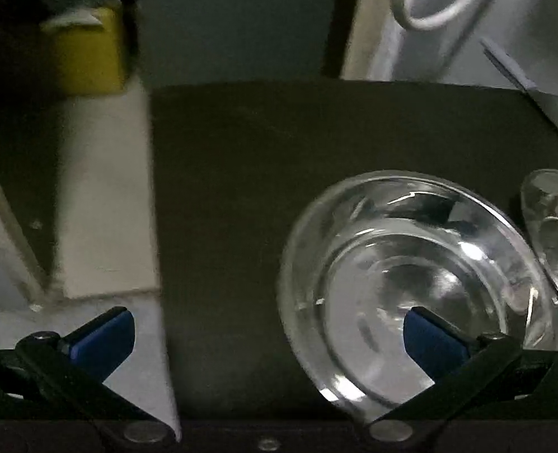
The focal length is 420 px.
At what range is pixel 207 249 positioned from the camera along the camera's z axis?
0.239 meters

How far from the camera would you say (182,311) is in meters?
0.214

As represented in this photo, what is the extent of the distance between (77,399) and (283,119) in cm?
28.1

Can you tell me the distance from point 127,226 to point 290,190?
97.0 cm

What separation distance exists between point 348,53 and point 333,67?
83 millimetres

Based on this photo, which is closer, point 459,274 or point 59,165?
point 459,274

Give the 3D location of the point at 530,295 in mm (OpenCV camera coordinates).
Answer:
(146, 41, 210)

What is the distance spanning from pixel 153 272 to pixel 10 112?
3.125 ft

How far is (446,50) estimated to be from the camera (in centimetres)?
63.4

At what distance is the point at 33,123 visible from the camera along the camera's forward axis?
4.398 ft

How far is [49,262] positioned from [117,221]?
0.778ft

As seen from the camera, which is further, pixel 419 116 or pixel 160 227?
pixel 419 116

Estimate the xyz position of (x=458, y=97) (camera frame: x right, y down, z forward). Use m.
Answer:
(0.182, -0.129, 0.381)

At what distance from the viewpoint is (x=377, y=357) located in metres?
0.201

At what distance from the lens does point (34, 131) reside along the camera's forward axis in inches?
51.86

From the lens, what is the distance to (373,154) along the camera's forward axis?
30.8 centimetres

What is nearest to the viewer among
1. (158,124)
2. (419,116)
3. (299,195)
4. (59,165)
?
(299,195)

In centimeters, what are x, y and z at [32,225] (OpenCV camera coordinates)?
(-60.0, 0.1, 89.6)

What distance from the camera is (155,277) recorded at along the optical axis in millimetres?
1052

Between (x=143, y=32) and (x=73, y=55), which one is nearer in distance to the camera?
(x=143, y=32)

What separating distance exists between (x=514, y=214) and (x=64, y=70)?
149.6 centimetres

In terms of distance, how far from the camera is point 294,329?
0.624 ft

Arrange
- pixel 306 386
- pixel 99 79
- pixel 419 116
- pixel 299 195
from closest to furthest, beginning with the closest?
pixel 306 386
pixel 299 195
pixel 419 116
pixel 99 79
